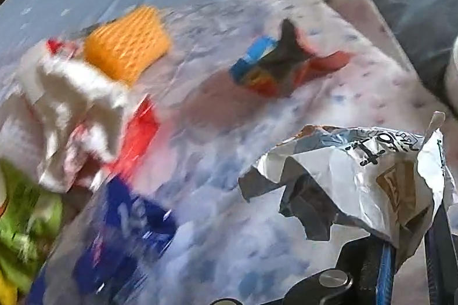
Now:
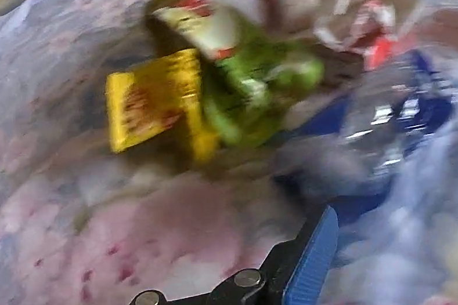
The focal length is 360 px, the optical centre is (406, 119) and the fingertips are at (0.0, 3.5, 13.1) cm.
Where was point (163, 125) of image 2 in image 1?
out of view
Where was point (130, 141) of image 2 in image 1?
out of view
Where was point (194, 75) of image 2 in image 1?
out of view
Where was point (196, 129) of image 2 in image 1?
out of view
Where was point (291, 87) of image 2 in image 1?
[45, 234]
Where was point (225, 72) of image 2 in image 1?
out of view
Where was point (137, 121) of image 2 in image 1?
out of view
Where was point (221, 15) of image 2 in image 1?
out of view
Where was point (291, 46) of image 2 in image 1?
[39, 191]
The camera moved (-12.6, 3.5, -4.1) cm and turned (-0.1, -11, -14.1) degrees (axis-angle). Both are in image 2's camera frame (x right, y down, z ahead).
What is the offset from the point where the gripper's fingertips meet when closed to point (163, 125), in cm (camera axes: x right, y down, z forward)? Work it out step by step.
Same point in image 1: out of view, so can't triangulate
Depth ~ 15.0 cm
Right of the camera ~ -12.1 cm
Down from the camera ~ 0.3 cm
From the fingertips = (right, down, depth) - fingertips = (-12.1, 0.3, 15.0) - (0.0, 3.5, 13.1) = (-12.1, -3.2, 1.9) cm
Between the fingers? no
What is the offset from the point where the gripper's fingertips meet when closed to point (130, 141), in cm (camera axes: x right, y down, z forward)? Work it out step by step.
Same point in image 1: out of view, so can't triangulate
Depth ~ 13.9 cm
Right of the camera ~ -13.7 cm
Down from the camera ~ 1.1 cm
From the fingertips = (right, down, depth) - fingertips = (-13.7, 1.1, 13.9) - (0.0, 3.5, 13.1) = (-13.7, -2.4, 0.8) cm
Between the fingers? no
